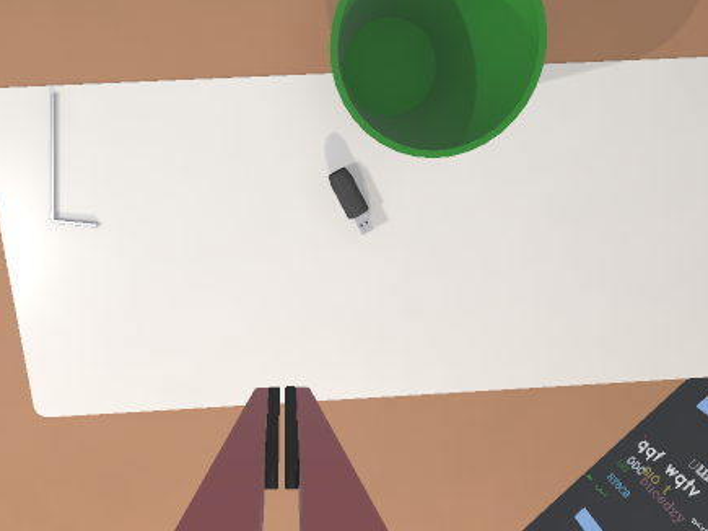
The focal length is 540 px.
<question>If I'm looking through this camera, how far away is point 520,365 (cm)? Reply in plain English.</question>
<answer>In this image, the depth of point 520,365 is roughly 37.3 cm.</answer>
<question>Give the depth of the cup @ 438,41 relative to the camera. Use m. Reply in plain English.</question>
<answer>The estimated depth of the cup @ 438,41 from the camera is 0.293 m.</answer>
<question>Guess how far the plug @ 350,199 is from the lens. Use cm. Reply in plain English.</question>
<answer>In camera coordinates, the plug @ 350,199 has a depth of 31.3 cm.</answer>
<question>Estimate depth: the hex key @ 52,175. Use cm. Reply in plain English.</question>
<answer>The hex key @ 52,175 appears at a camera distance of 29.7 cm.</answer>
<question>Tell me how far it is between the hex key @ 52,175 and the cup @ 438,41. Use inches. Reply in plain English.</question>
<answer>The estimated distance from the cup @ 438,41 to the hex key @ 52,175 is 9.1 in.</answer>
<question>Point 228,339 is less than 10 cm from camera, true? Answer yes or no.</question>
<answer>No.</answer>
